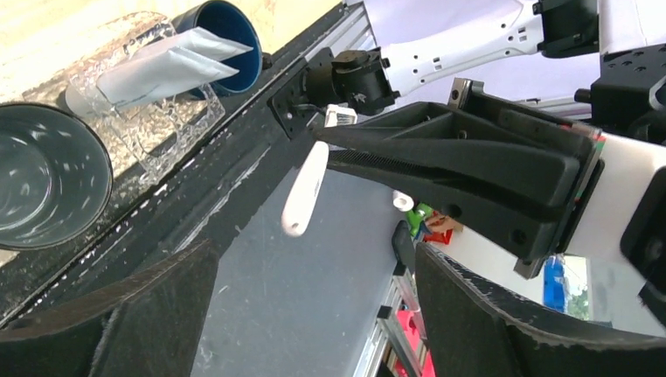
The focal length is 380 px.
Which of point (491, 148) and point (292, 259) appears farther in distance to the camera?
point (292, 259)

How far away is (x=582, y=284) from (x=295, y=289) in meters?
3.01

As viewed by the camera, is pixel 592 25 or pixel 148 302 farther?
pixel 592 25

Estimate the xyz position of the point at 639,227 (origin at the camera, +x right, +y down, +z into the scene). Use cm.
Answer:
(12.5, 1.6, 15.2)

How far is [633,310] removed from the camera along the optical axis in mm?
2587

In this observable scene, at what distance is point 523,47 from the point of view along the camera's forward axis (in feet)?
1.50

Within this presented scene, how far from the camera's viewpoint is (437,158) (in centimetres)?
18.4

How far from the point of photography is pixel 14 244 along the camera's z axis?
0.710 ft

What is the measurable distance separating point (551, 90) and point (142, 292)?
2.717 feet

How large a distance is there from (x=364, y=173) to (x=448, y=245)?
311.9cm

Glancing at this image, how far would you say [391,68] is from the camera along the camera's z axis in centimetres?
49.6

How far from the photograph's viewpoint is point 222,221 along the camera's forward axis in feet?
1.48

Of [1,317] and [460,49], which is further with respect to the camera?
[460,49]

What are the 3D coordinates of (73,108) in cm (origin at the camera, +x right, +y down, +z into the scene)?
(-20.0, -6.2, 28.8)

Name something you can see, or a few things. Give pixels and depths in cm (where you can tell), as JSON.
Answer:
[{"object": "glossy transparent tray", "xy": [163, 126]}, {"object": "pale grey toothpaste", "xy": [168, 65], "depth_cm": 22.9}, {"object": "blue mug", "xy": [225, 25], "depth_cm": 38.8}]

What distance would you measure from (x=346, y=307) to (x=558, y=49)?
51.4 centimetres

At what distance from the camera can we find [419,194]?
0.635ft

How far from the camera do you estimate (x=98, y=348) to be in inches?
2.82
